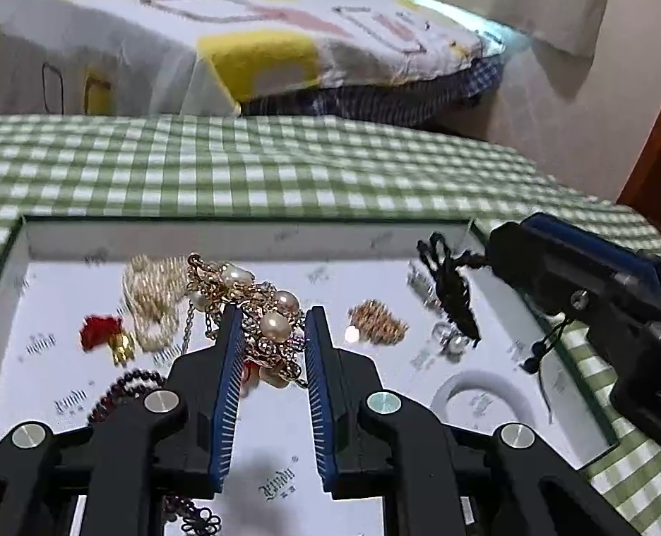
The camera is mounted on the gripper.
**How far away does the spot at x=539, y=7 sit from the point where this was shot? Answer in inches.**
It's about 49.5 in away.

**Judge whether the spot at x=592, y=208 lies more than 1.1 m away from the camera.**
no

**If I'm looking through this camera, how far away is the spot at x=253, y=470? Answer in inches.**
7.4 in from the camera.

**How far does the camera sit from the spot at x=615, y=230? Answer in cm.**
48.7 cm.

